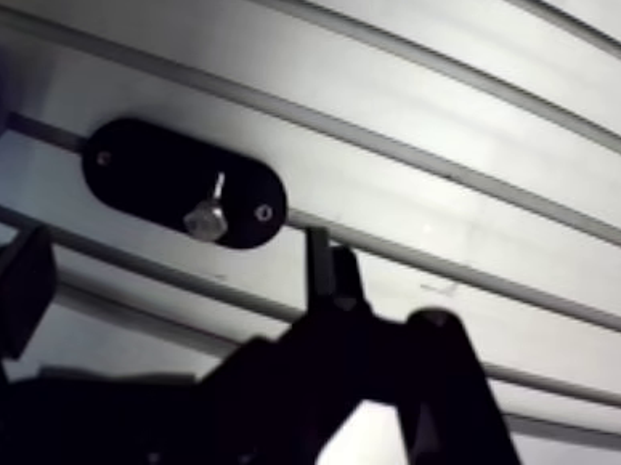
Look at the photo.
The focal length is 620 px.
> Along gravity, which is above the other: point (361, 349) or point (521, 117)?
Point (361, 349) is higher.
